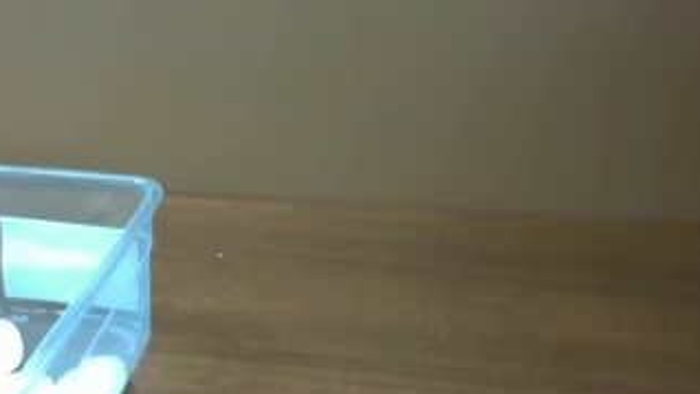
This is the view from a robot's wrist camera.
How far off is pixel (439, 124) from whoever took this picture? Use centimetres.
61.5 centimetres
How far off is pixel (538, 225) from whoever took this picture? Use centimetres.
62.9 centimetres
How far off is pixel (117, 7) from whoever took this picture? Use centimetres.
56.2 centimetres
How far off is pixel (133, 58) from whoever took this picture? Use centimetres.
58.0 centimetres
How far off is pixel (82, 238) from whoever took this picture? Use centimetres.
42.2 centimetres
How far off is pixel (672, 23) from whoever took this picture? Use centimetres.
58.5 centimetres
